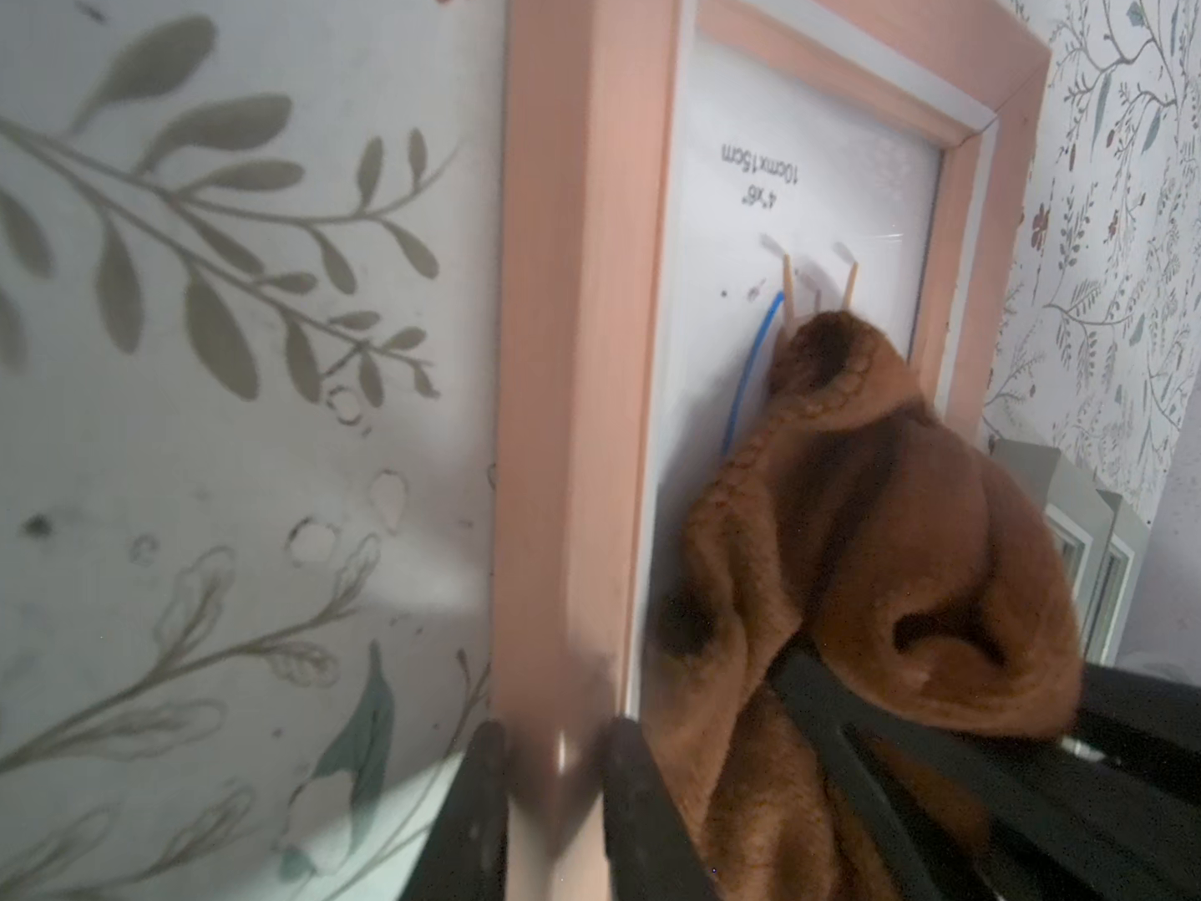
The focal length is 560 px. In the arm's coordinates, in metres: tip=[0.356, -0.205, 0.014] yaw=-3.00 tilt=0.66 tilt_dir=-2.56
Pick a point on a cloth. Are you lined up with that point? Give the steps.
Cloth: pixel (891, 540)
Spot straight below the gripper: (534, 708)
Gap right in the picture ≈ 0.061 m
Gap up in the picture ≈ 0.027 m
Picture right, in the arm's axes = (cos(yaw), sin(yaw)) = (cos(-3.00), sin(-3.00)) = (-0.990, -0.141)
Picture up, in the arm's axes = (-sin(yaw), cos(yaw)) = (0.141, -0.990)
Move = gap right × picture right + gap up × picture up = 0.061 × (-0.990, -0.141) + 0.027 × (0.141, -0.990) = (-0.057, -0.035) m
Goal = tip + move = (0.356, -0.205) + (-0.057, -0.035) = (0.299, -0.240) m
Length of the move = √((-0.057)² + (-0.035)²) = 0.067 m
Lined up (within 0.02 m)? 0.067 ≥ 0.02, so no
